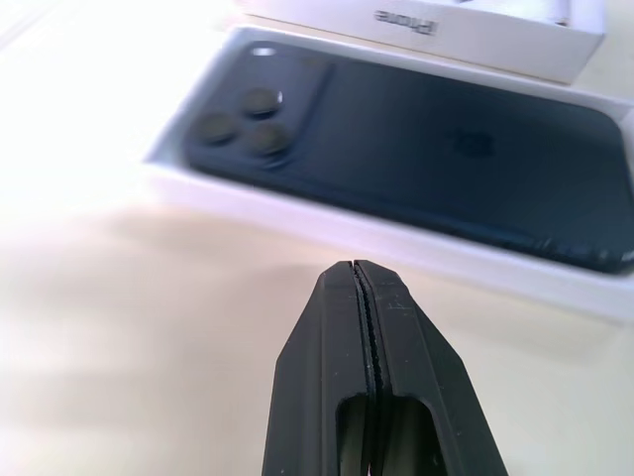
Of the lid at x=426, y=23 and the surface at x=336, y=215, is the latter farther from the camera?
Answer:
nope
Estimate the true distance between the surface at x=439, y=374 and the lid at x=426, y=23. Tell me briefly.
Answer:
6.0 in or so.
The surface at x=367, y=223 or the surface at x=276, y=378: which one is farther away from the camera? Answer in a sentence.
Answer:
My answer is the surface at x=367, y=223.
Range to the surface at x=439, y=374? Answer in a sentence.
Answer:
I'd estimate 2.4 in.
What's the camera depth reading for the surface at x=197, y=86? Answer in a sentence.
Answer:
Its depth is about 5.5 in.
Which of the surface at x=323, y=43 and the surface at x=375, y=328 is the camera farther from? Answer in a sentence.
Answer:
It's the surface at x=323, y=43.
